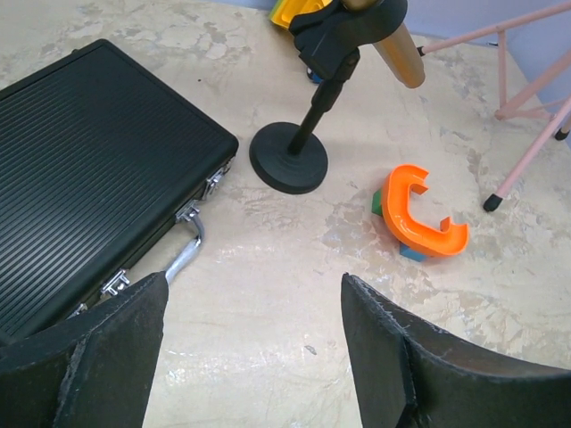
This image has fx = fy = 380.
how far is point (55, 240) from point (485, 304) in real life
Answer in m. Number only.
0.52
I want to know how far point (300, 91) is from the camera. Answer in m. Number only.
0.60
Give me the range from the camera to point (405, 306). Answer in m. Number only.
0.48
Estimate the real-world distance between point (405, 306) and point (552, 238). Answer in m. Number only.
0.34
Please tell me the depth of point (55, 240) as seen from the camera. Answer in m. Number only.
0.32
